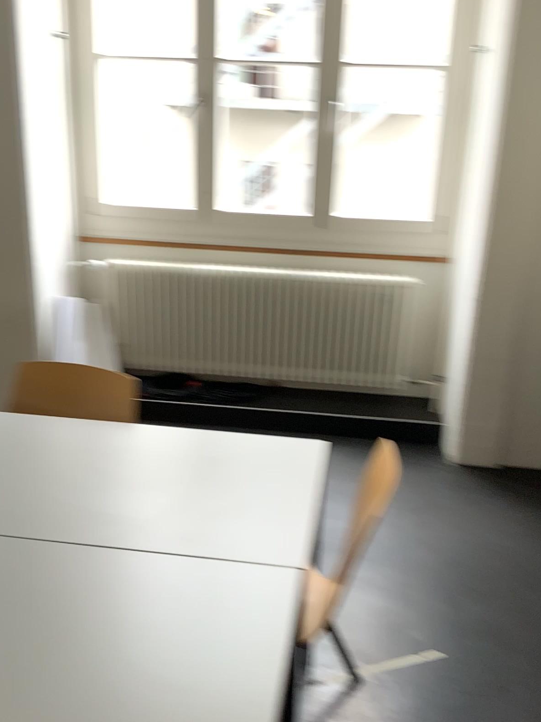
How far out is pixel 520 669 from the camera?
88.1 inches

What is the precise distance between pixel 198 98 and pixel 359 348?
4.99ft

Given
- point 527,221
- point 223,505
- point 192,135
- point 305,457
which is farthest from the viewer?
point 192,135

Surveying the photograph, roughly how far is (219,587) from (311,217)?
8.85 ft

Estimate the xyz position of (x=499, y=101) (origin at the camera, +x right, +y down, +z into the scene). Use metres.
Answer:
(1.00, -1.13, 3.15)

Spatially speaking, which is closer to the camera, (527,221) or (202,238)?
(527,221)

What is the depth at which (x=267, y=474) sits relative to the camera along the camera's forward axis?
1.82 m

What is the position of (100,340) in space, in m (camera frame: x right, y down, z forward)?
(-0.89, -0.10, 3.81)

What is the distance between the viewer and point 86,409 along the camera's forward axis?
2257 millimetres

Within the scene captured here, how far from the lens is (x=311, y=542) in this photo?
1626mm

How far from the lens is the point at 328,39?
3.52m

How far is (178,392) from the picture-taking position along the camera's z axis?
13.2ft

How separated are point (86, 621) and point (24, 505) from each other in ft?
1.44

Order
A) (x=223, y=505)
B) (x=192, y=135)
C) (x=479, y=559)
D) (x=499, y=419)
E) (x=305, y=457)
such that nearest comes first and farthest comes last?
(x=223, y=505) → (x=305, y=457) → (x=479, y=559) → (x=499, y=419) → (x=192, y=135)

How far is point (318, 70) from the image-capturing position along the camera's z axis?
11.7ft

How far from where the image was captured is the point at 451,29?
3.27 m

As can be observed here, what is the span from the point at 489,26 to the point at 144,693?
3091 mm

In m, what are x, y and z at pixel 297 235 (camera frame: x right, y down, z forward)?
(0.15, -0.66, 3.83)

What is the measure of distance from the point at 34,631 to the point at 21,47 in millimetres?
2877

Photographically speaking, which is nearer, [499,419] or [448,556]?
[448,556]

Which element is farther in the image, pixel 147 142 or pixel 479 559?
pixel 147 142

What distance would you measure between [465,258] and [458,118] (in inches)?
25.9

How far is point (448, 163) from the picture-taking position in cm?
349
